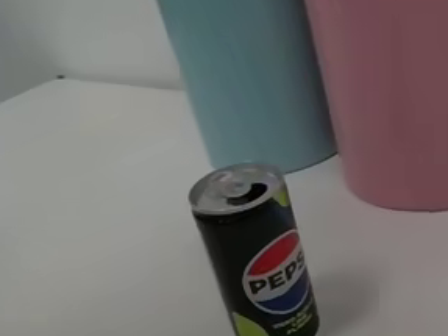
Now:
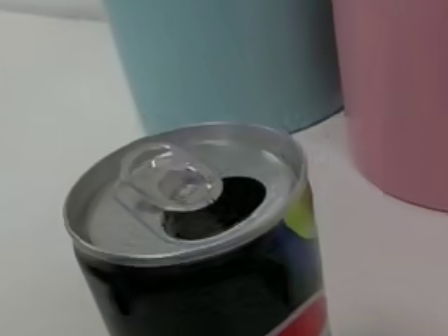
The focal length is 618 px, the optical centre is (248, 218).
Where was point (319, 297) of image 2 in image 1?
[293, 232]
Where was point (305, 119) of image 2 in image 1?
[313, 159]
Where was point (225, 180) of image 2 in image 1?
[252, 184]
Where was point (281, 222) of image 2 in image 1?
[271, 198]
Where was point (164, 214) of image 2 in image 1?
[227, 198]
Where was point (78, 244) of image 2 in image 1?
[194, 208]
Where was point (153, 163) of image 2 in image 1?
[222, 179]
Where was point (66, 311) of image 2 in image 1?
[173, 272]
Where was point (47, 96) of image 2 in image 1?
[145, 147]
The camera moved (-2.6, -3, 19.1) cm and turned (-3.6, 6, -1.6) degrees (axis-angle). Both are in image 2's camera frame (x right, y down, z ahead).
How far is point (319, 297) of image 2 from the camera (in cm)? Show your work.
In image 1: (293, 232)
Lens distortion: small
With the camera's turn undone = (293, 232) rotated by (3.6, -6, 1.6) degrees = (228, 193)
Parallax in y = 193 - 297 = -104 px
Pixels from centre = 193 - 218 = -25 px
Depth = (focal length * move down - pixels from centre * move ahead) / parallax = (618 * (-3) - (-25) * 19.1) / (-104) = (-1854 - (-477.5)) / (-104) = -1376.5 / (-104) = 13.2 cm
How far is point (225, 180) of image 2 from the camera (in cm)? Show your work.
In image 1: (252, 184)
Lens distortion: small
With the camera's turn undone = (252, 184) rotated by (3.6, -6, 1.6) degrees = (188, 144)
Parallax in x = 188 - 225 = -37 px
Pixels from centre = 188 - 248 = -60 px
Depth = (focal length * move right - pixels from centre * move ahead) / parallax = (618 * (-2.6) - (-60) * 19.1) / (-37) = (-1606.8 - (-1146)) / (-37) = -460.8 / (-37) = 12.5 cm
